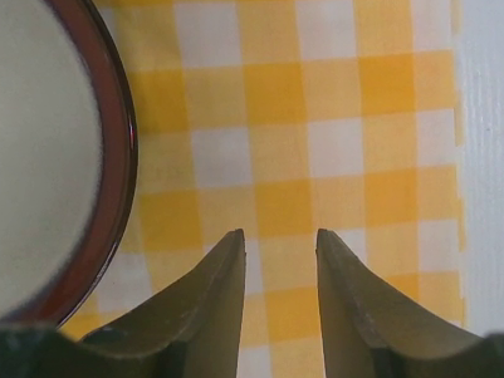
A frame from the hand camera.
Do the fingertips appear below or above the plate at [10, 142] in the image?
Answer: The fingertips appear below the plate at [10, 142] in the image.
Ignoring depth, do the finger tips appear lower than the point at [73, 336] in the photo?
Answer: No.
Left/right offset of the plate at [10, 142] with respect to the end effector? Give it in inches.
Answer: Probably 4.3 inches left.
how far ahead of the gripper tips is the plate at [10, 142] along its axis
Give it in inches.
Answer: Roughly 2.2 inches ahead of the tips.
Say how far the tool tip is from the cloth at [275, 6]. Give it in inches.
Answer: Looks like 4.2 inches.
